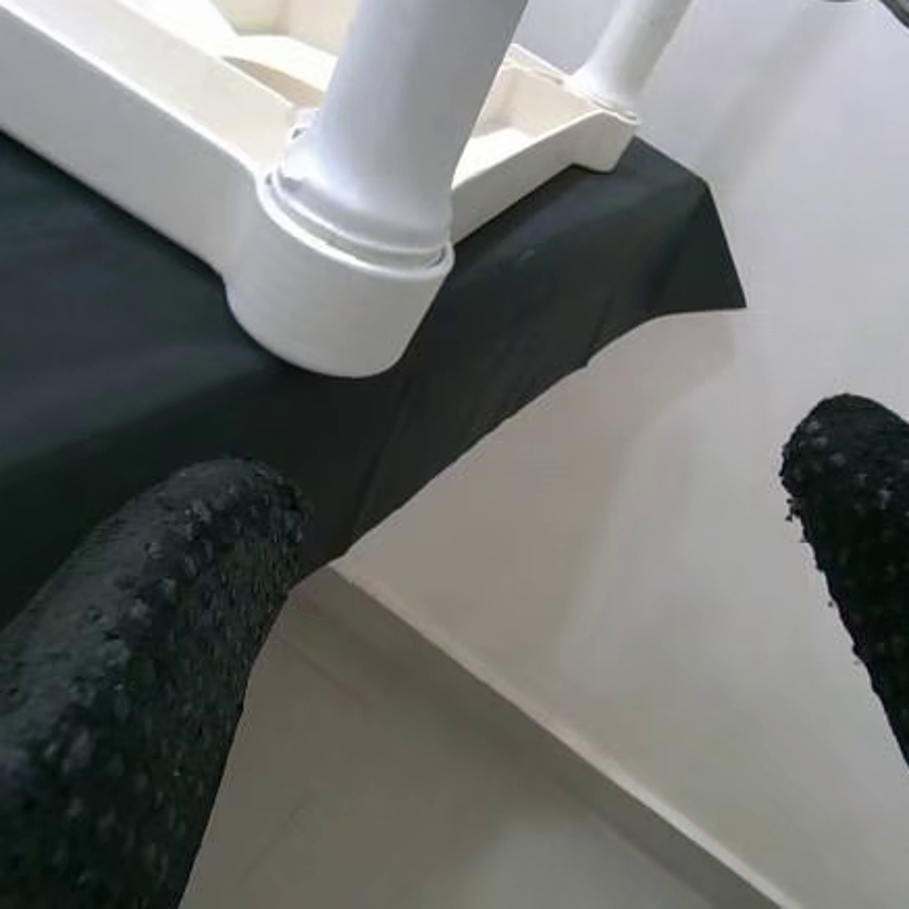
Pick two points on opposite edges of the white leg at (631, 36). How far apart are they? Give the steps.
Actual span ≈ 3.8 cm
Endpoints: (608, 25), (662, 52)
Span in pixels = √((662 - 608)² + (52 - 25)²) = 60 px
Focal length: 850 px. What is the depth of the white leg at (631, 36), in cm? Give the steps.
Depth = focal length × actual span / span in pixels = 850 × 3.8 / 60 = 53.8 cm
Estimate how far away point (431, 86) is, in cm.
22.2
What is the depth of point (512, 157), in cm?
37.1
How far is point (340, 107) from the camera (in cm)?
22.4
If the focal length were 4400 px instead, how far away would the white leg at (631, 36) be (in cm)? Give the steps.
Depth = focal length × actual span / span in pixels = 4400 × 3.8 / 60 = 278.7 cm
